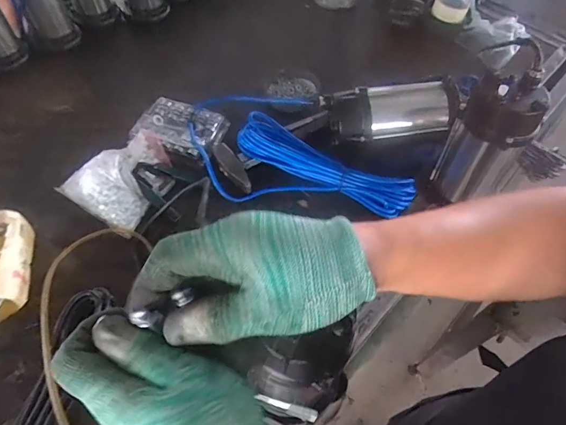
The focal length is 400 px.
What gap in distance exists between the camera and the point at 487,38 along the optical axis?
109.5 cm

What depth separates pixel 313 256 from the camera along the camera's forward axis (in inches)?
9.07

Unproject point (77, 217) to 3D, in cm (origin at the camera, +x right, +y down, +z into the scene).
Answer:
(-37.7, 0.9, 77.4)

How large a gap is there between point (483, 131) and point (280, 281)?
53.3cm

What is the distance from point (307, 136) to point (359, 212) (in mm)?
251

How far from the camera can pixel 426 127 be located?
803 mm

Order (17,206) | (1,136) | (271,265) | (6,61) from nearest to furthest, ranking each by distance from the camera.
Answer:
(271,265)
(17,206)
(1,136)
(6,61)

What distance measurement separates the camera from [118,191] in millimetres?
758

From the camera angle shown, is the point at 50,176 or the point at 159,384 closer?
the point at 159,384

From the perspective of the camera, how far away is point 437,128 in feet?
2.622

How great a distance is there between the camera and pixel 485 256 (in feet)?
1.005

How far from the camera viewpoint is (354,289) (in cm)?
23.5

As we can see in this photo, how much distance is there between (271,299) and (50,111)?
35.85 inches

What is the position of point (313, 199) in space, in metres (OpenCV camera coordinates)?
(0.062, -0.026, 0.799)

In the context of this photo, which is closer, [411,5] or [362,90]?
[362,90]

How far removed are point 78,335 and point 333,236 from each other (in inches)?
6.53

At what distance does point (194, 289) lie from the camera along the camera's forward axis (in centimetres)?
25.6

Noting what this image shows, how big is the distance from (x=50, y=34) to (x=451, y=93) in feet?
3.175

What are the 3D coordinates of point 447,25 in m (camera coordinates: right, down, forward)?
(0.451, -0.510, 1.060)

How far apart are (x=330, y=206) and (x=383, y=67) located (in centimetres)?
68.2

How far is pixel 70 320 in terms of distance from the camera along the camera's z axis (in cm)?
61.3

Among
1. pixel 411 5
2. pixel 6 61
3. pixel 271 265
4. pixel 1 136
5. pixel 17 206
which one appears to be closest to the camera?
pixel 271 265

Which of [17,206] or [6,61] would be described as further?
[6,61]
